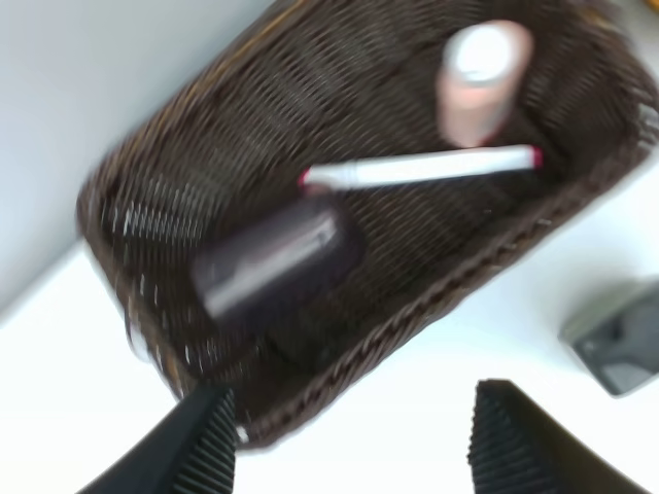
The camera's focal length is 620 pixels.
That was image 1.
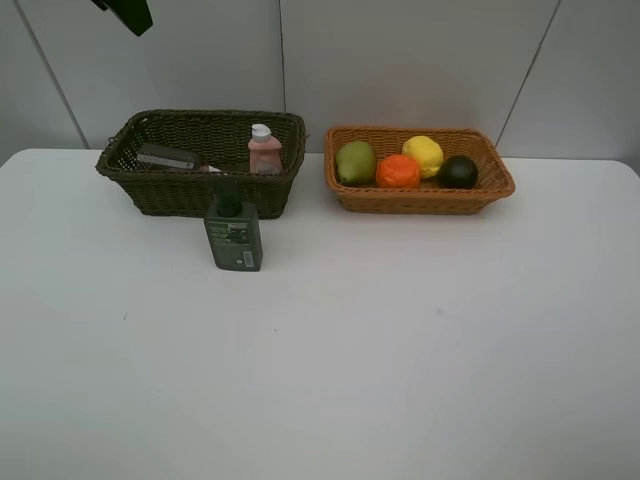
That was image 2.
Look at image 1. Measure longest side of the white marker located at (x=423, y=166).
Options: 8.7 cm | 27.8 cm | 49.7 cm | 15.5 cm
15.5 cm
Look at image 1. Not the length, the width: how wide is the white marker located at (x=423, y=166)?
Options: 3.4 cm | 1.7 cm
1.7 cm
